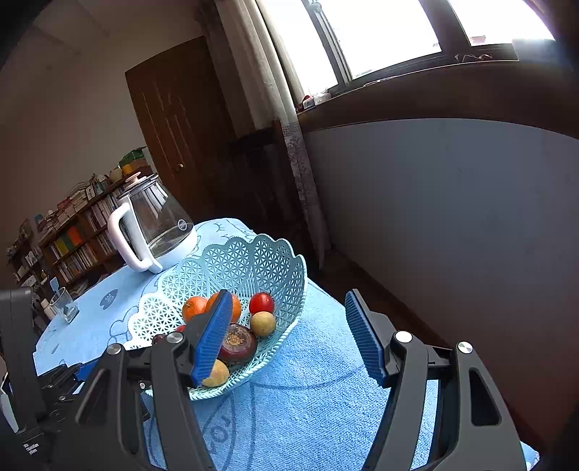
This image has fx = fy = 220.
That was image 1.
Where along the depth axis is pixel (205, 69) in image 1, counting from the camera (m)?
around 1.439m
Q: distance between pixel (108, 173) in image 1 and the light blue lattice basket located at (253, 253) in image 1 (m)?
around 2.040m
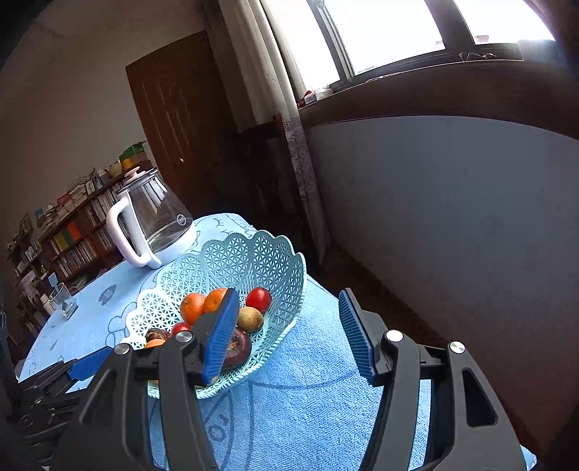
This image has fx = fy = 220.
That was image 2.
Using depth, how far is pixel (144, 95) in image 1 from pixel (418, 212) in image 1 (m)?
around 2.189m
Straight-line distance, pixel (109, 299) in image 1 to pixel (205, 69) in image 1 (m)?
around 1.950m
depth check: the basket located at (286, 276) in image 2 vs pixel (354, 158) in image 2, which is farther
pixel (354, 158) in image 2
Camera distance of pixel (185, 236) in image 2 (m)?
around 0.427m
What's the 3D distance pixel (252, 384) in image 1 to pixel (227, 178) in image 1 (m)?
around 1.928m
